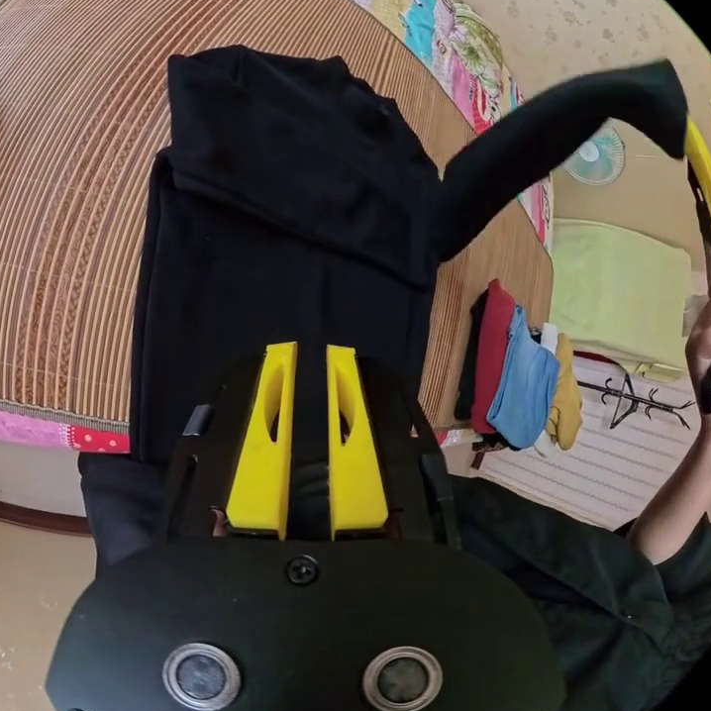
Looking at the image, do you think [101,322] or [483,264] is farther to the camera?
[483,264]

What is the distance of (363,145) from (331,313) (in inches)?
10.61

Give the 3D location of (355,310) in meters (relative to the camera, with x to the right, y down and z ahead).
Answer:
(0.002, -0.067, 0.413)

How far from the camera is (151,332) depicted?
0.23 meters

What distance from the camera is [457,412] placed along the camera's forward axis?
0.73m

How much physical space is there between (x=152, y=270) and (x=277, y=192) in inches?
6.64

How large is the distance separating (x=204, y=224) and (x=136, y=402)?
0.680 feet

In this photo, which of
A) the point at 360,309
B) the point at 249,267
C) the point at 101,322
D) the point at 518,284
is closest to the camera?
the point at 101,322

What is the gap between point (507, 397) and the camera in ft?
2.08

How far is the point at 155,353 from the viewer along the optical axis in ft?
0.79

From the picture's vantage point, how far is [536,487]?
2.17 meters

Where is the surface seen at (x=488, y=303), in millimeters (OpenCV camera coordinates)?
(333, -126, 652)

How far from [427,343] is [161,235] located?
1.570ft

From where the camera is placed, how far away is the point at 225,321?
28.7 centimetres

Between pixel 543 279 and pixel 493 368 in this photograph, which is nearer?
pixel 493 368

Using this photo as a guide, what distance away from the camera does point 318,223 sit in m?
0.33

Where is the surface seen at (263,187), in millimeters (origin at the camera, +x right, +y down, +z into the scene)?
(-100, -194, 275)

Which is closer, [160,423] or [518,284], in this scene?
[160,423]

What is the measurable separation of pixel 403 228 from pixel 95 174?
1.452 feet

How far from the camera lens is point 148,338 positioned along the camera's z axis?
234 mm

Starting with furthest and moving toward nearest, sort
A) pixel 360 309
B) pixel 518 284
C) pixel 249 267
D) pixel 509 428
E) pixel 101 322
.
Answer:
pixel 518 284 > pixel 509 428 > pixel 360 309 > pixel 249 267 > pixel 101 322

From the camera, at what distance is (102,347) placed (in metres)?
0.21

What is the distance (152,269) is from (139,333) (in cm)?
6.7
